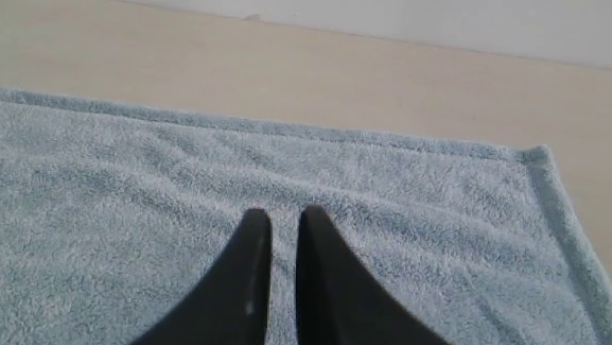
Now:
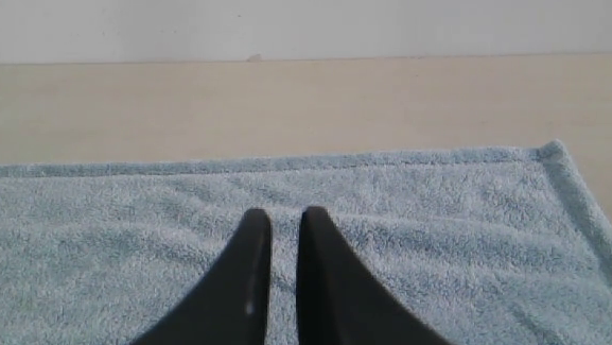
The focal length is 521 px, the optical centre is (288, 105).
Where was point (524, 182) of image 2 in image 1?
[506, 181]
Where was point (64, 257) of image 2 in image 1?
[37, 187]
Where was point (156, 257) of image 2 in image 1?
[132, 201]
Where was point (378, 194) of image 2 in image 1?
[361, 172]
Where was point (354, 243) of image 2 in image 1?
[333, 216]
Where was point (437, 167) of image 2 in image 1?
[423, 154]
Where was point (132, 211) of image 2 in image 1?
[111, 152]
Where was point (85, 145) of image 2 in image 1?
[70, 78]
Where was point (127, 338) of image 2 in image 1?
[94, 276]
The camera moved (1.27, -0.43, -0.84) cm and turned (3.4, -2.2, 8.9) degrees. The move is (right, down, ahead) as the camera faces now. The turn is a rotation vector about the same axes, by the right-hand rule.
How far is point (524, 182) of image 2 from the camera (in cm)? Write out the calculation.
Match in image 1: (506, 181)
Lens distortion: small
With the camera's turn undone = (506, 181) rotated by (-3.4, 2.2, -8.9) degrees = (544, 177)
Shift in x = 544 - 524 = 20 px
Pixels from centre = 544 - 288 = 256 px
Depth = (focal length * move right - pixels from centre * move ahead) / shift = (521 * 1.27 - 256 * (-0.84)) / 20 = (661.67 - (-215.04)) / 20 = 876.71 / 20 = 43.8 cm
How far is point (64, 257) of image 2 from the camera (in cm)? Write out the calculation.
Match in image 1: (37, 187)
Lens distortion: small
With the camera's turn undone = (37, 187) rotated by (-3.4, 2.2, -8.9) degrees = (76, 254)
Shift in x = 76 - 64 = 12 px
Pixels from centre = 76 - 288 = -212 px
Depth = (focal length * move right - pixels from centre * move ahead) / shift = (521 * 1.27 - (-212) * (-0.84)) / 12 = (661.67 - 178.08) / 12 = 483.59 / 12 = 40.3 cm
